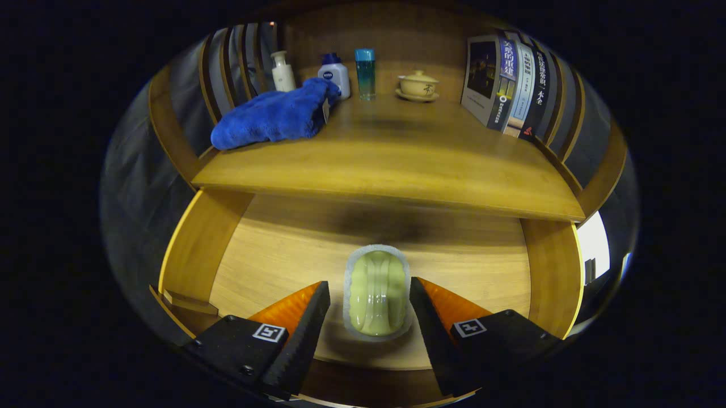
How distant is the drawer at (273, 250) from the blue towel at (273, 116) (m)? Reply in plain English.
Roughly 0.203 meters.
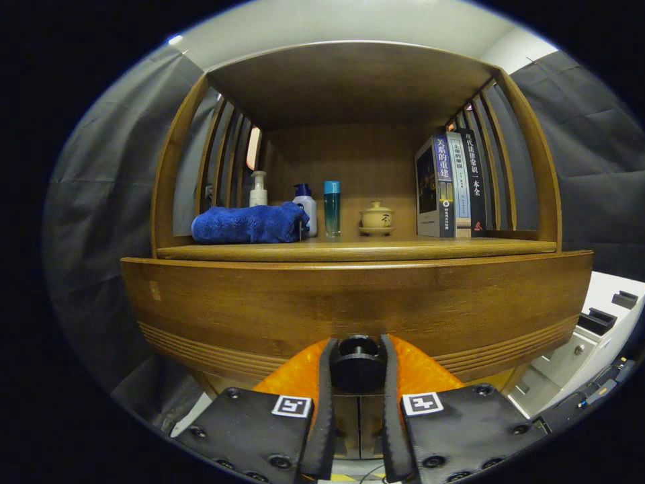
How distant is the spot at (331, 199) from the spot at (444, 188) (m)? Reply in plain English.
Roughly 0.259 meters.
